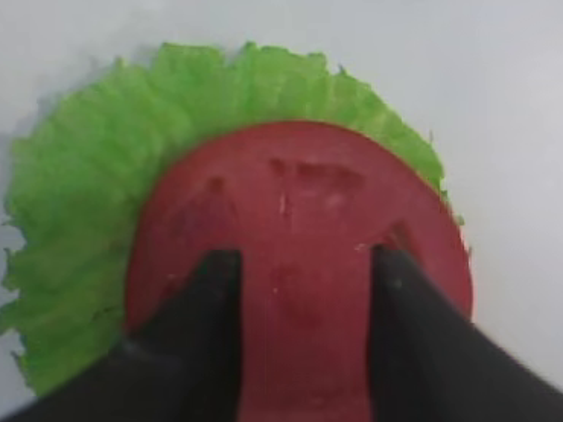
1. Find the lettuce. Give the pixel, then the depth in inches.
(67, 198), 7.5 inches
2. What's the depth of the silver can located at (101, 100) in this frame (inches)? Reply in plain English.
I can't see the silver can here.
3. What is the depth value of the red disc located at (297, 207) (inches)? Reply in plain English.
The red disc located at (297, 207) sits about 7.1 inches away.
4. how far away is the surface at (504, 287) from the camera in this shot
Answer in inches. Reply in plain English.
The surface at (504, 287) sits about 8.3 inches away.
